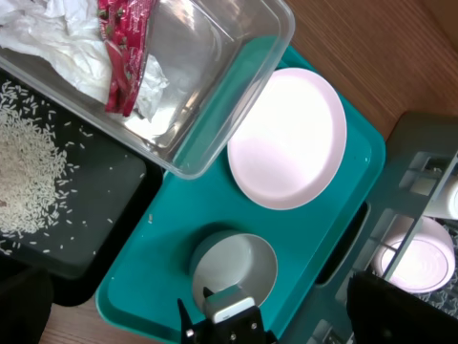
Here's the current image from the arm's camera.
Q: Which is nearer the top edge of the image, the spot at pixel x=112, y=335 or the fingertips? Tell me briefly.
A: The fingertips are nearer the top of the image than the spot at pixel x=112, y=335.
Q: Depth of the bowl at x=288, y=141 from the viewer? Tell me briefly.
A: Roughly 0.426 m.
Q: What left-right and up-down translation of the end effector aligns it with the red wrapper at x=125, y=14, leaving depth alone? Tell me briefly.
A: I'd say 0.070 m left and 0.078 m up.
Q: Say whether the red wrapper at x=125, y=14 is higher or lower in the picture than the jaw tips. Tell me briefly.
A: In the picture, the red wrapper at x=125, y=14 appears higher than the jaw tips.
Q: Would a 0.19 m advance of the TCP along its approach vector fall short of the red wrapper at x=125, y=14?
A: yes
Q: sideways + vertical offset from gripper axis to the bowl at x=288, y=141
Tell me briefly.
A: Go 0.119 m right and 0.077 m down.
